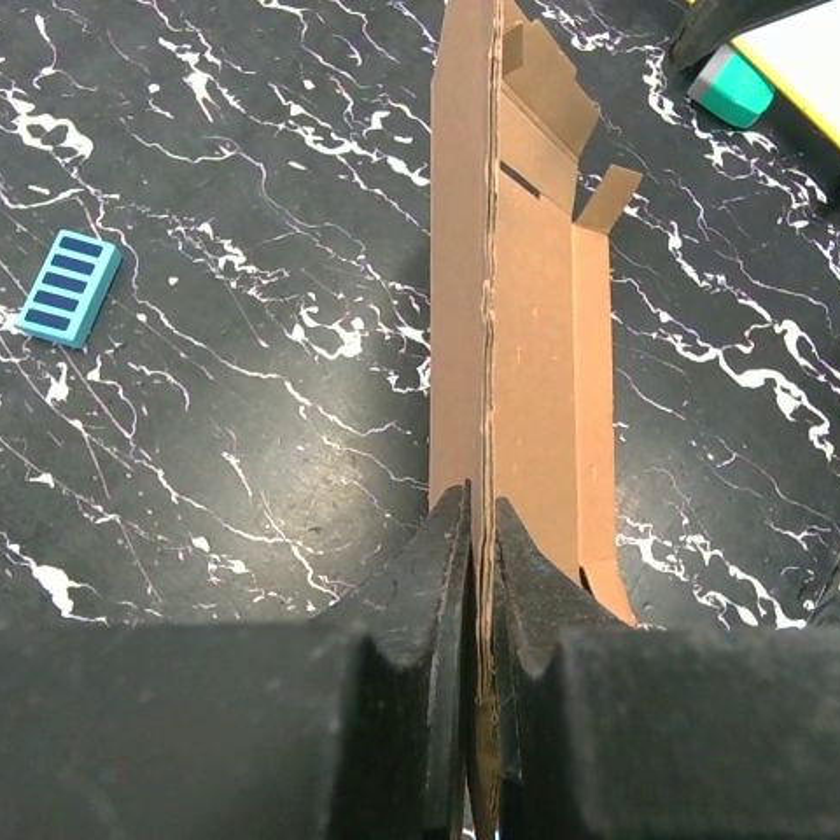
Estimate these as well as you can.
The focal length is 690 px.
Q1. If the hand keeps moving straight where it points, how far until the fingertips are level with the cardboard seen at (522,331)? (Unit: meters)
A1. 0.164 meters

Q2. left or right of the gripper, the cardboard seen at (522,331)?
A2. right

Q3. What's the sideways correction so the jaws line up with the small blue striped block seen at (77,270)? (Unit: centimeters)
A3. left: 21.5 centimeters

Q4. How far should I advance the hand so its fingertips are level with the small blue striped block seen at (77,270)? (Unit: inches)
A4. 8.2 inches

